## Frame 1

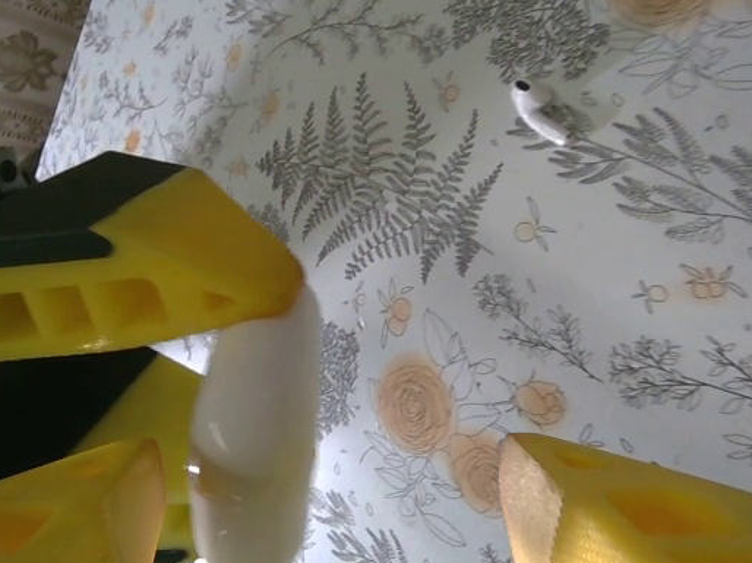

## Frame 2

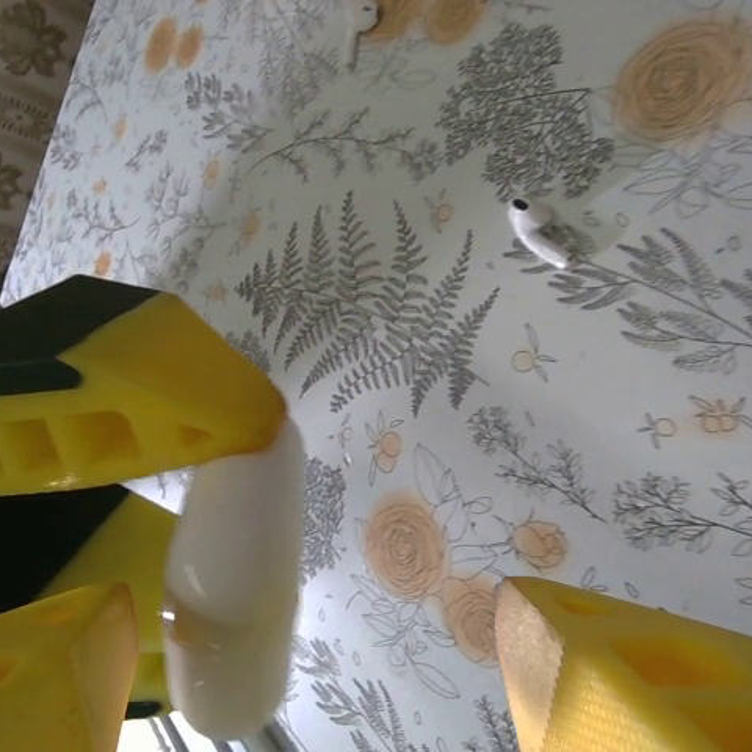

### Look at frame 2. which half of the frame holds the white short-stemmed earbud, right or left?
right

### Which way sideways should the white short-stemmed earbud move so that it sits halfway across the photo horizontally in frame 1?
left

